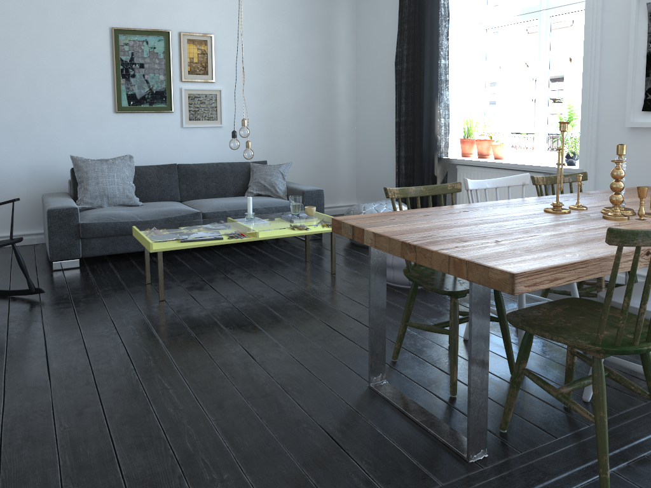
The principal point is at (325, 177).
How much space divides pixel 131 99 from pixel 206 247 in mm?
1697

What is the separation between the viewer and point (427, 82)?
17.4 feet

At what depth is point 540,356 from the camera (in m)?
2.68

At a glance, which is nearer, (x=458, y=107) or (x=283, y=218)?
(x=458, y=107)

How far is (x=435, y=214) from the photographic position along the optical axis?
8.11ft

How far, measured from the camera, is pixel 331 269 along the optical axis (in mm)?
4135

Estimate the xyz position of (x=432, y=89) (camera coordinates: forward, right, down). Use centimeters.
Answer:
(528, 101, -83)

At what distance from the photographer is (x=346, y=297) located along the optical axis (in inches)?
141

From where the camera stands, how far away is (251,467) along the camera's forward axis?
6.01 feet

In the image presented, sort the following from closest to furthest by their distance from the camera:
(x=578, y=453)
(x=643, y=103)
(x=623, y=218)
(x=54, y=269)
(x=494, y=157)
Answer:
(x=578, y=453), (x=623, y=218), (x=643, y=103), (x=54, y=269), (x=494, y=157)

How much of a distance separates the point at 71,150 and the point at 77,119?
0.98 feet

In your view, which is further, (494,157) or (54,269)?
(494,157)

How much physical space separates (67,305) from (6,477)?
1.78 metres

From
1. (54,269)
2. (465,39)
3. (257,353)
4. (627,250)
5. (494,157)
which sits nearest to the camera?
(627,250)

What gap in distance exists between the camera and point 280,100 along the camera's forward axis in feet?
20.6

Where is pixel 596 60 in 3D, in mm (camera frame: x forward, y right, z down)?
(3887, 1883, -815)

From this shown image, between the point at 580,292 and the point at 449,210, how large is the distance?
92 cm

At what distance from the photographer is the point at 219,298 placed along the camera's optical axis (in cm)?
358

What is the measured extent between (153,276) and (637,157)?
3.44 m

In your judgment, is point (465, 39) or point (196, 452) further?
point (465, 39)

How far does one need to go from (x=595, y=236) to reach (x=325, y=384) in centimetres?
125

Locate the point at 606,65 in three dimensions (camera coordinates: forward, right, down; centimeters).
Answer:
(385, 193, -77)

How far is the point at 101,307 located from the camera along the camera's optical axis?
3415mm
